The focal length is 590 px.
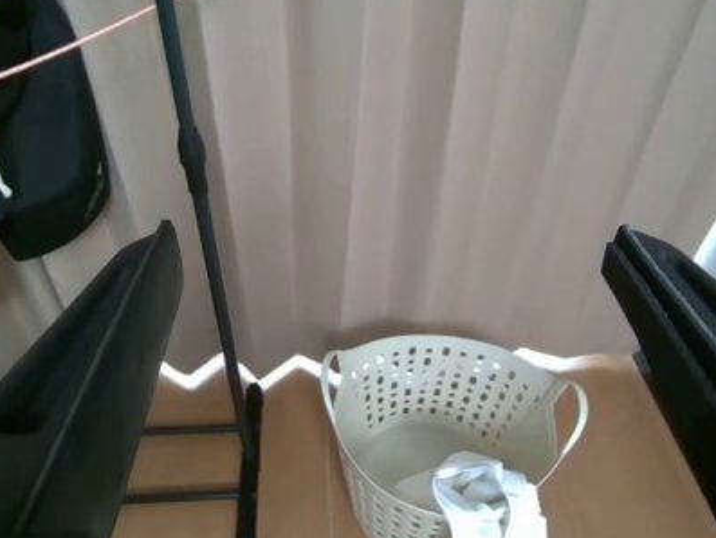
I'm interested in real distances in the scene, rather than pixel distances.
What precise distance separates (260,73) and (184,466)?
88.1 cm

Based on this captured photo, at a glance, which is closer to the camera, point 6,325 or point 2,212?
point 2,212

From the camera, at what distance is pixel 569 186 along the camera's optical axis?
117.9 centimetres

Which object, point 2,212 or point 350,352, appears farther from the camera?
point 350,352

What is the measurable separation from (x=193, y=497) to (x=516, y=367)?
739 mm

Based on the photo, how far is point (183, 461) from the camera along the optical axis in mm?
1322

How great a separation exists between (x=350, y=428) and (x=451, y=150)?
1.947 feet

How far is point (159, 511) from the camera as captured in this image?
4.028ft

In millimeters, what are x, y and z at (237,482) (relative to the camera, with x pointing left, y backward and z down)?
(268, -1287, 475)

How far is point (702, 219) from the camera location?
127.0cm

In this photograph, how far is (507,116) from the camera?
1.04m

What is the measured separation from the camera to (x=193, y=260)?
48.29 inches

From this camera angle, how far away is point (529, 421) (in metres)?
1.18

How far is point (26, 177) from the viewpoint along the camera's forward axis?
795 mm

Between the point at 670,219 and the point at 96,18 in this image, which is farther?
the point at 670,219

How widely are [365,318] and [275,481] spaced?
1.379 feet

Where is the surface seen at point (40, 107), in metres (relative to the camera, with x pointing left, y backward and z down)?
(0.442, -0.806, -0.225)

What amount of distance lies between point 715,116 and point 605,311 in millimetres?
566

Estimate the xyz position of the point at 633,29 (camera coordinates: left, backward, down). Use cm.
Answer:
(-43.6, -92.1, -37.7)

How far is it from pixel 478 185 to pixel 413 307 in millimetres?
364

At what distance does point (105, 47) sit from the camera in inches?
35.64
